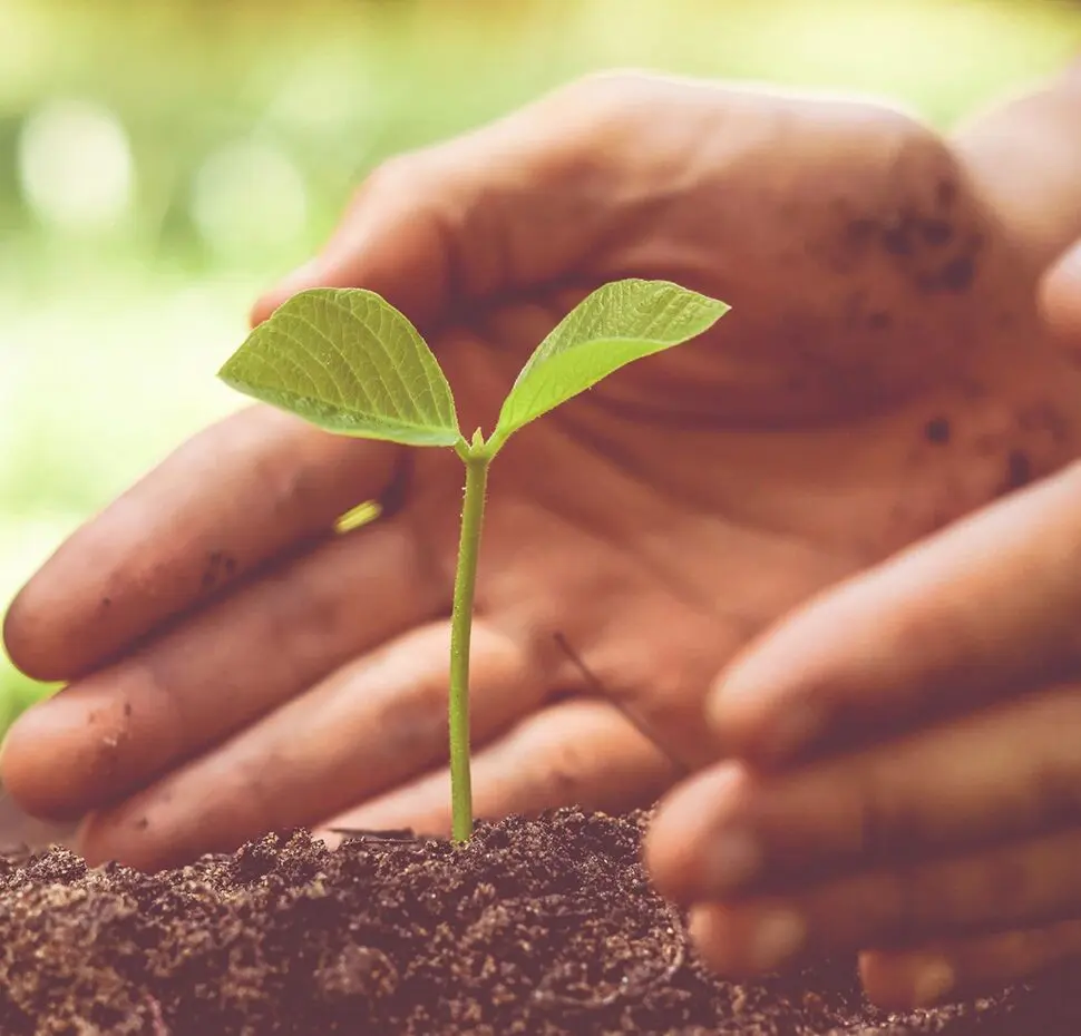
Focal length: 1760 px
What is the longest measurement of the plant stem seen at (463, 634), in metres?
Roughly 0.057 m at its longest.
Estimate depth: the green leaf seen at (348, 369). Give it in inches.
9.9 in from the camera.
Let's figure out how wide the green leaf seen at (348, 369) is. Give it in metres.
It's about 0.020 m across.
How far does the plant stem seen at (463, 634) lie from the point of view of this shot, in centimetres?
Roughly 25.8 cm from the viewpoint.
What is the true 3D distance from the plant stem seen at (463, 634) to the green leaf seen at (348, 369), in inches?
Around 1.7 in, point to point.
